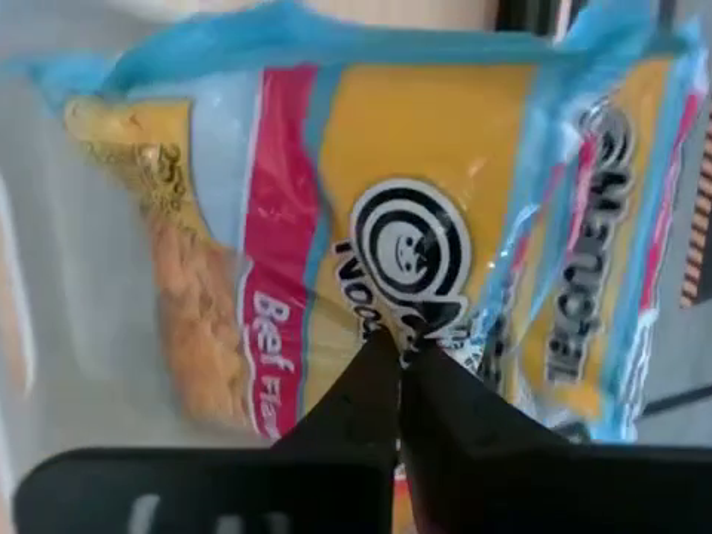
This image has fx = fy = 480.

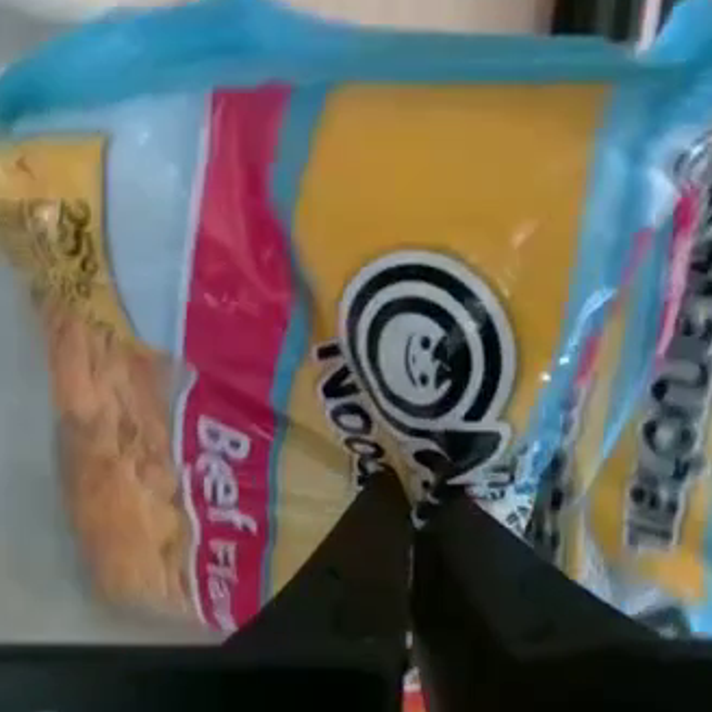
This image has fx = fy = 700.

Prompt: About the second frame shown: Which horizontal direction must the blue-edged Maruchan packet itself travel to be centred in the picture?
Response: Left.

